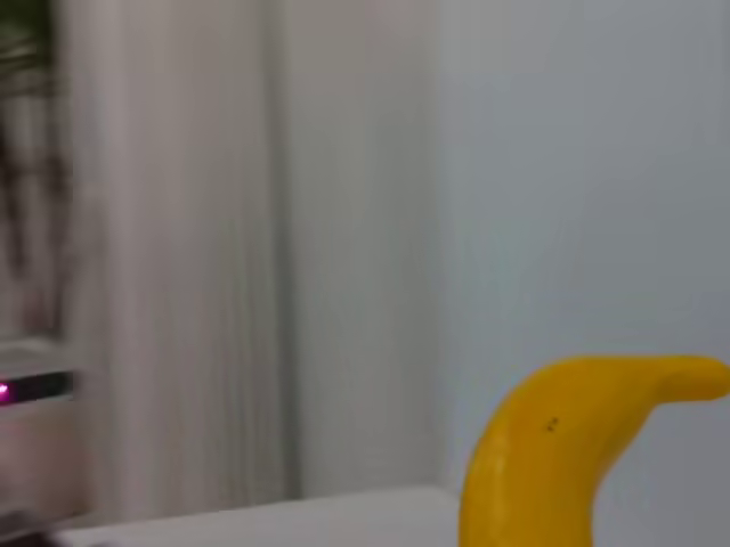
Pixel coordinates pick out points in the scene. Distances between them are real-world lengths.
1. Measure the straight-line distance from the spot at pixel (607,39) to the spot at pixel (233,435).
Roughly 1062 mm.
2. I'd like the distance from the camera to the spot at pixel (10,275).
Roughly 1946 mm.
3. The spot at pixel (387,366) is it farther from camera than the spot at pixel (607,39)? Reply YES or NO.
YES.
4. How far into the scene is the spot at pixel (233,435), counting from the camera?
Roughly 1365 mm.
